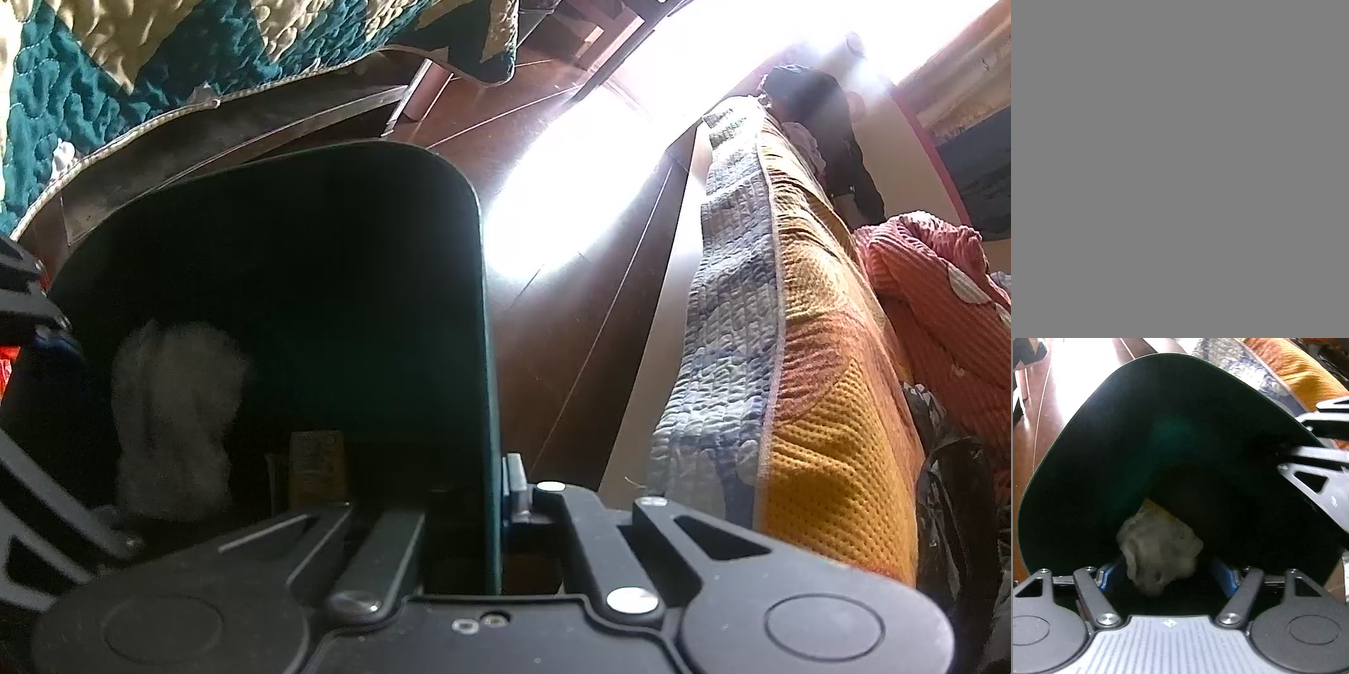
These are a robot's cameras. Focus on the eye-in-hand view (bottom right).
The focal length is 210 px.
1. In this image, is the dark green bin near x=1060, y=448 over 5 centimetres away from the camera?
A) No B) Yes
B
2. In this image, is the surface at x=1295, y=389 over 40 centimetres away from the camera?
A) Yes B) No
B
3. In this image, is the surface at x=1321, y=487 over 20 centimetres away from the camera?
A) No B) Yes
A
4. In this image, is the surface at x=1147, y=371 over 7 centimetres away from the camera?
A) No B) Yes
B
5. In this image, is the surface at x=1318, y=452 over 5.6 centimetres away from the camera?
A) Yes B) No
A
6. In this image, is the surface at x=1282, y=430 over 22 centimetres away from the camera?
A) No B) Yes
A
